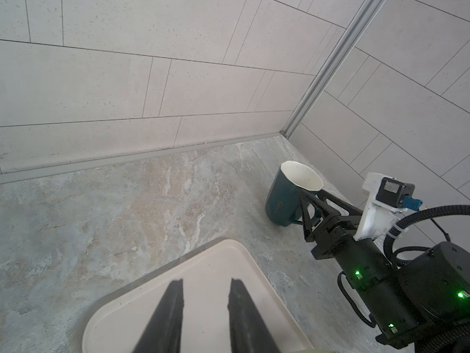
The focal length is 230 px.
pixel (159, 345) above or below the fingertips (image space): below
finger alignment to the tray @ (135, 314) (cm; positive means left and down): 8.9, 22.0
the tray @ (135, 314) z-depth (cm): 30.4
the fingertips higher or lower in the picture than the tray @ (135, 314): higher
